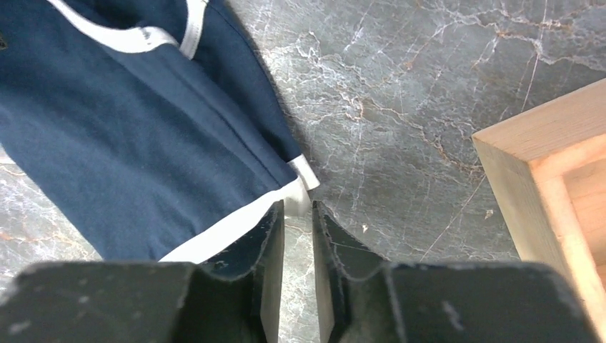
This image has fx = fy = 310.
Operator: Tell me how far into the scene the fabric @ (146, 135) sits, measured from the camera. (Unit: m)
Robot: ~0.162 meters
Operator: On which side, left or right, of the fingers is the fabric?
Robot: left
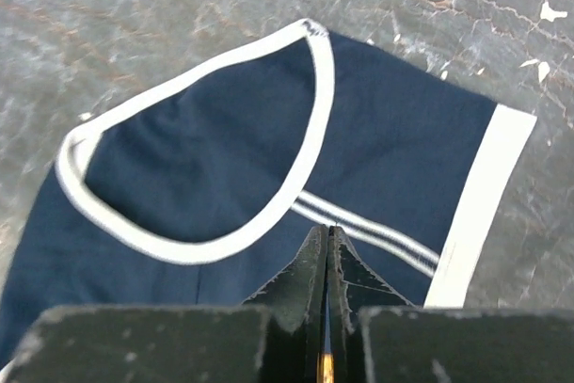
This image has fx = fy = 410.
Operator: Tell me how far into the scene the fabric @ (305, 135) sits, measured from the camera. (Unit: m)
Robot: ~0.189 meters
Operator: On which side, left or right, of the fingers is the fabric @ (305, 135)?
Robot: left
